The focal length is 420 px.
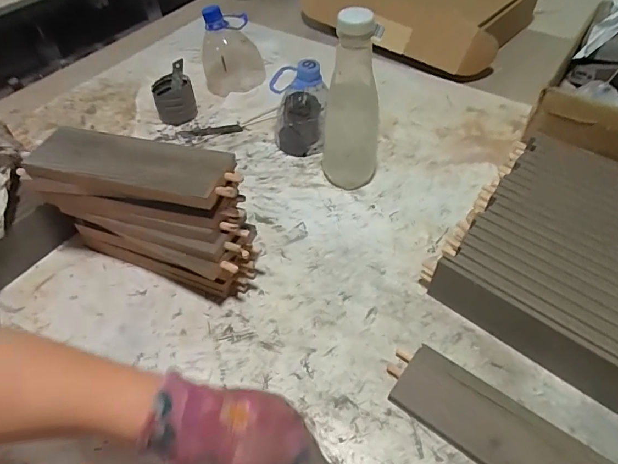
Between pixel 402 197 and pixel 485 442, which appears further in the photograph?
pixel 402 197

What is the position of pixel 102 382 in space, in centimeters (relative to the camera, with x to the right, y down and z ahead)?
(-13.9, 10.1, 28.2)

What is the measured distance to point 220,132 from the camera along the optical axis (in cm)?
69.9

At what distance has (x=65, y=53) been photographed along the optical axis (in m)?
2.03

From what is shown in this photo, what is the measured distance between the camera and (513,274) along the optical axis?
42.1cm

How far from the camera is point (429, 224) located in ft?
1.78

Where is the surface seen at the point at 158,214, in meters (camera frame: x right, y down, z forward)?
(-0.153, -0.018, 0.427)

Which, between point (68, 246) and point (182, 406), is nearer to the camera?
point (182, 406)

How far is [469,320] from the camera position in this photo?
455 millimetres

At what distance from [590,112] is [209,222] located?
45.4 centimetres

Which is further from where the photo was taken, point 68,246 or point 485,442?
point 68,246

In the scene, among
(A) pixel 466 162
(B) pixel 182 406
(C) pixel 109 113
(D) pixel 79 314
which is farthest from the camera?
(C) pixel 109 113

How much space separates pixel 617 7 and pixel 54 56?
2.25 m

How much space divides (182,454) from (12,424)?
11.0 centimetres

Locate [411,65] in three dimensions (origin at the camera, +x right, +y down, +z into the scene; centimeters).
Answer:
(18.5, -30.2, 76.1)

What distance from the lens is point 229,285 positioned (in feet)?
1.56

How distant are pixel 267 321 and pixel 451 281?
0.677 feet

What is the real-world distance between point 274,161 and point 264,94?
0.15 meters

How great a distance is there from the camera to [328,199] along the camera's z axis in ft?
1.91

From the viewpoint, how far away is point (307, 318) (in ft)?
1.52

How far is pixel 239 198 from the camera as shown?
424 mm

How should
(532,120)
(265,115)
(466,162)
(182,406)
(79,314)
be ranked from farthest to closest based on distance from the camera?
(265,115) > (466,162) > (532,120) > (79,314) > (182,406)

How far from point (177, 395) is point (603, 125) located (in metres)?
0.54
